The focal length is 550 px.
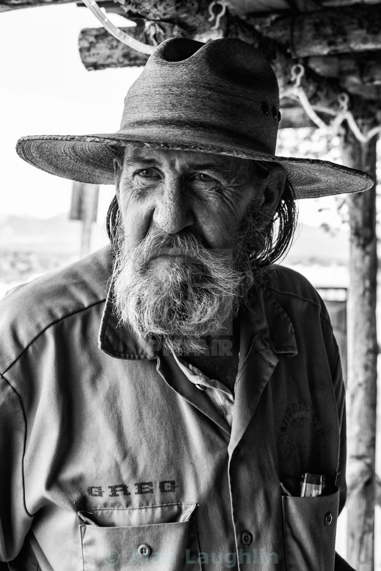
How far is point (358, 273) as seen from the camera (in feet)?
13.9

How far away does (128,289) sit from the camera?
156 centimetres

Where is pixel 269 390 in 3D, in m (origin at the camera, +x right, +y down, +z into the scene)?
(0.24, 0.32, 1.69)

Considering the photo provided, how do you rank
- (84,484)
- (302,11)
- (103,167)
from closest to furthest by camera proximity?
1. (84,484)
2. (103,167)
3. (302,11)

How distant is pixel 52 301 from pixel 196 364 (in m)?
0.46

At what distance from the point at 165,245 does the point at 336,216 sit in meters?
4.24

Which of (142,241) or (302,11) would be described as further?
(302,11)

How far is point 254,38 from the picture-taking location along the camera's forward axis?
8.58 ft

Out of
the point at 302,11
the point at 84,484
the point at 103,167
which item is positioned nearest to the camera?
the point at 84,484

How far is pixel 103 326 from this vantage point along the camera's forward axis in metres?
1.56

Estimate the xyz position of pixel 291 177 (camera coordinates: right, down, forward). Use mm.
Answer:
(348, -374, 1912)

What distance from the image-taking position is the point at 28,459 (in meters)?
1.44

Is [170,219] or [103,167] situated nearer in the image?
[170,219]

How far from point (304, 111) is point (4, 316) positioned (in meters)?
3.96

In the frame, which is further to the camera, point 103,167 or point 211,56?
point 103,167

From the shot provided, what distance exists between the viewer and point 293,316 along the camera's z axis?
1965 mm

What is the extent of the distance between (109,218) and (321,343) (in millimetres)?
857

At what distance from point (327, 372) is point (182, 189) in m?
0.84

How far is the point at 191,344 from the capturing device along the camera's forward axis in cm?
164

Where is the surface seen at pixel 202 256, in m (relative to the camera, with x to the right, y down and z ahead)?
(0.04, -0.08, 1.59)

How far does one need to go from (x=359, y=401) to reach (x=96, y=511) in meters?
3.20

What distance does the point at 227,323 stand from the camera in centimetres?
178

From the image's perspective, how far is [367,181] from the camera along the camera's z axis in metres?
1.73
